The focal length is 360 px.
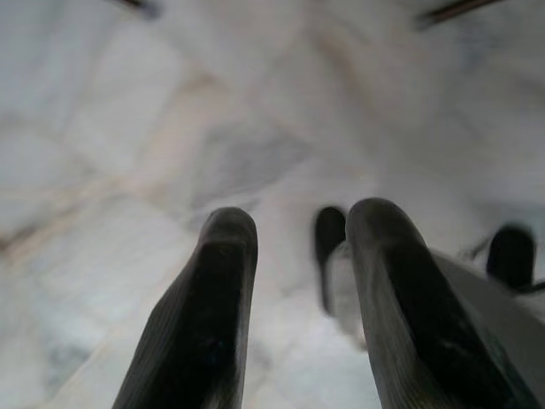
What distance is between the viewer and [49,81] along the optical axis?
2.573 ft

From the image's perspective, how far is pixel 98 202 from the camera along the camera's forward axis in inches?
25.94

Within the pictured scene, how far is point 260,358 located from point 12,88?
78.4 centimetres

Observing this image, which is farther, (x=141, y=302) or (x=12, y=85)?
(x=12, y=85)

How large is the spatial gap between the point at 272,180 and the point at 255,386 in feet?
1.213

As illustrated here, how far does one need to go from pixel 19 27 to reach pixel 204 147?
58.4 cm

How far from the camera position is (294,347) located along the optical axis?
0.633m

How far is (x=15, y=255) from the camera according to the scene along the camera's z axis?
67.4 cm

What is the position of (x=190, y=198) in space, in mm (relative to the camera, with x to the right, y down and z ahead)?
(-146, -10, 643)

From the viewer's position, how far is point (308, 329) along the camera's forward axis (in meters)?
0.631

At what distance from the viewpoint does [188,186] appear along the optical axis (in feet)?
2.108

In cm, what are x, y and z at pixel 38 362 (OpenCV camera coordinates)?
(-44.0, 29.7, 67.7)

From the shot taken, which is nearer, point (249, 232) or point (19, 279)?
point (249, 232)

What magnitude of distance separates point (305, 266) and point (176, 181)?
27.5 cm

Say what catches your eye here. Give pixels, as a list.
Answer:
- pale marble floor (169, 127)

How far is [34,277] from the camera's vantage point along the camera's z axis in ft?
2.198

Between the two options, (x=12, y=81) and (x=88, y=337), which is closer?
(x=88, y=337)

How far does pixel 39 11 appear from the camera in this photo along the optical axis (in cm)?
82.5
